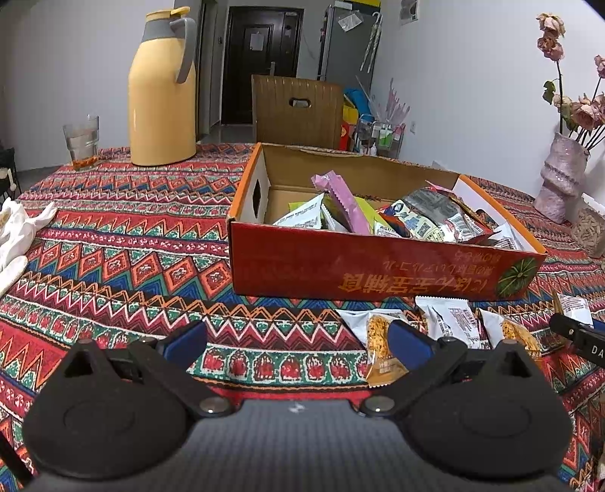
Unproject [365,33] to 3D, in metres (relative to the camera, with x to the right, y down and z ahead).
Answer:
(0.695, -2.272, 2.215)

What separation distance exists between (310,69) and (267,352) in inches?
189.00

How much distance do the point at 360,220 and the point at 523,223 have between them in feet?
1.593

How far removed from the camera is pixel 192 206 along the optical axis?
352mm

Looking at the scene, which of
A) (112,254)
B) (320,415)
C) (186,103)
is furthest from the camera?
(186,103)

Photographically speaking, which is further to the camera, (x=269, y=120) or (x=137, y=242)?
(x=269, y=120)

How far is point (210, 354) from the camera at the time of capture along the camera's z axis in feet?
0.597

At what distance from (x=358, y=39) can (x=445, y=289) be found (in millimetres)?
3065

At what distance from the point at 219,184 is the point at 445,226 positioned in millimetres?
320

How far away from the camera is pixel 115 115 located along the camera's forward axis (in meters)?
2.130

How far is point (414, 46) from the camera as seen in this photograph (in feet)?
5.070

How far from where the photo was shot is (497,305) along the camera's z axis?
0.820 feet

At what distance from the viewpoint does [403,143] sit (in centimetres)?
187.8

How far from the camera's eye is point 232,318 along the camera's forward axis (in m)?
0.211

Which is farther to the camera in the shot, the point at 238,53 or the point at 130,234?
the point at 238,53

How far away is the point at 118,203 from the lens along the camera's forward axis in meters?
0.343

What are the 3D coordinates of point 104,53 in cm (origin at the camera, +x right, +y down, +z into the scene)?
(-186.6, -192.3, 171.3)

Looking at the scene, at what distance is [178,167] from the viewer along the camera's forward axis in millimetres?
468

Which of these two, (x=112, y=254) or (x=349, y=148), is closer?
(x=112, y=254)

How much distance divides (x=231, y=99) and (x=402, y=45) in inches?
124.54

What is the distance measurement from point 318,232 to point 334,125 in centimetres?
106.2

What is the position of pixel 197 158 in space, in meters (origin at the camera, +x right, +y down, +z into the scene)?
(-0.202, -0.190, 0.519)

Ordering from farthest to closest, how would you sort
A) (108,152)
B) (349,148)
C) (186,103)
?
1. (349,148)
2. (108,152)
3. (186,103)
